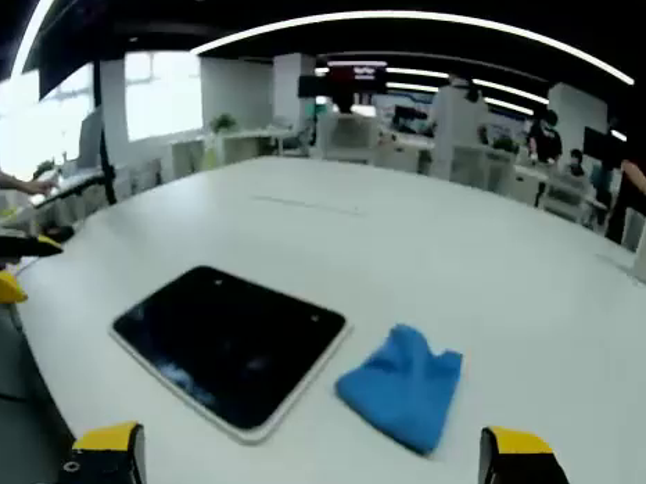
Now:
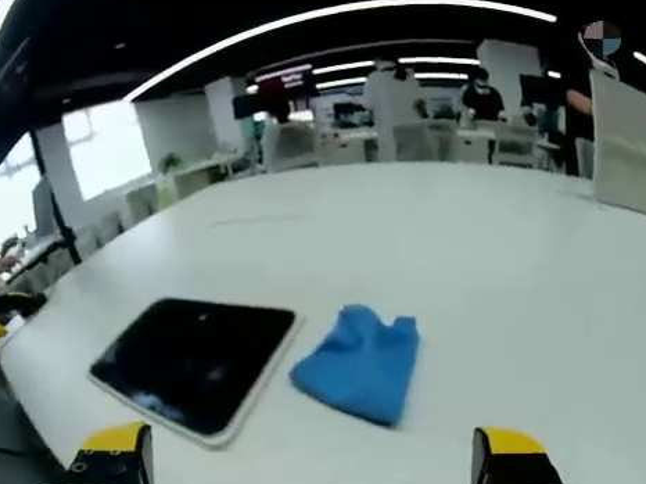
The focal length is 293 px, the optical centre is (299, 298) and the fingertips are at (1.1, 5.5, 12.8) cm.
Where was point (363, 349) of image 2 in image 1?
[411, 374]
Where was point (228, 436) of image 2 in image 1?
[263, 433]
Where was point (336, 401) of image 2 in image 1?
[377, 421]
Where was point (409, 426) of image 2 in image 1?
[442, 458]
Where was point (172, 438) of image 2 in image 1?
[201, 425]
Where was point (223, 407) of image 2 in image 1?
[262, 402]
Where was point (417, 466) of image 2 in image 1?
out of view
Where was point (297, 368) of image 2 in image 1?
[343, 379]
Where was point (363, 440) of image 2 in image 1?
[397, 465]
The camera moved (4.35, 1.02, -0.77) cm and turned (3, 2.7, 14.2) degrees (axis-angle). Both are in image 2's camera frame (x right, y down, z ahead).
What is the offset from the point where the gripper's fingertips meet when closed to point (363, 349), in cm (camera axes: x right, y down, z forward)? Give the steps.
Match in image 1: (411, 374)
Lens distortion: too large to triangulate
Depth ≈ 23.0 cm
Right of the camera ≈ 5.2 cm
Down from the camera ≈ 4.1 cm
Offset = (right, down, depth) - fingertips = (5.2, 4.1, 23.0) - (1.1, 5.5, 12.8) = (4.1, -1.4, 10.2) cm
If I closed now, would that point be between the fingertips? no
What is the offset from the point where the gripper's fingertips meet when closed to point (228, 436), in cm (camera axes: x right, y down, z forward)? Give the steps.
Match in image 1: (263, 433)
Lens distortion: too large to triangulate
Depth ≈ 19.3 cm
Right of the camera ≈ -5.2 cm
Down from the camera ≈ 10.0 cm
Offset = (right, down, depth) - fingertips = (-5.2, 10.0, 19.3) - (1.1, 5.5, 12.8) = (-6.3, 4.5, 6.5) cm
If I closed now, would that point be between the fingertips? no
